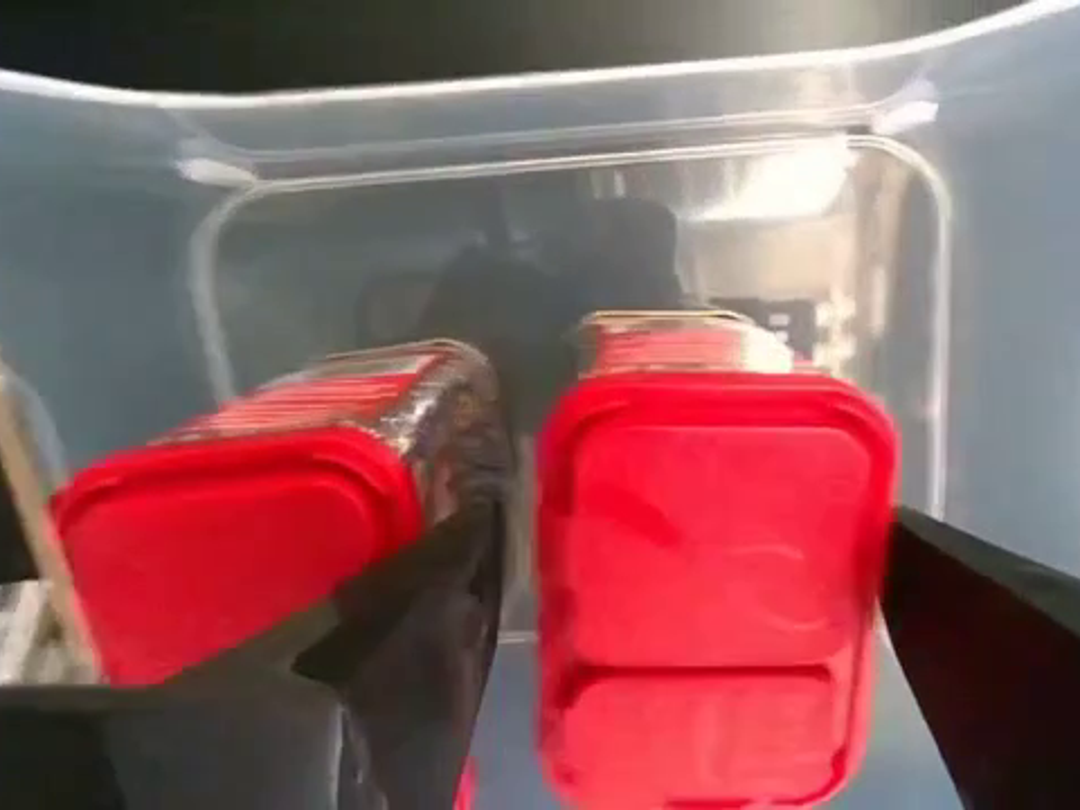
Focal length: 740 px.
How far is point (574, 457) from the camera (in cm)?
9.1
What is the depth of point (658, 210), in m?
0.172
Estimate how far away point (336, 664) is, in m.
0.060
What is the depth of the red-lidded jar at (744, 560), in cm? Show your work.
Physical size ≈ 4.6 cm
Edges: (536, 560), (885, 560)
Apparent size = 885 - 536 = 349 px
Depth = focal length * physical size / apparent size = 740 * 4.6 / 349 = 9.8 cm
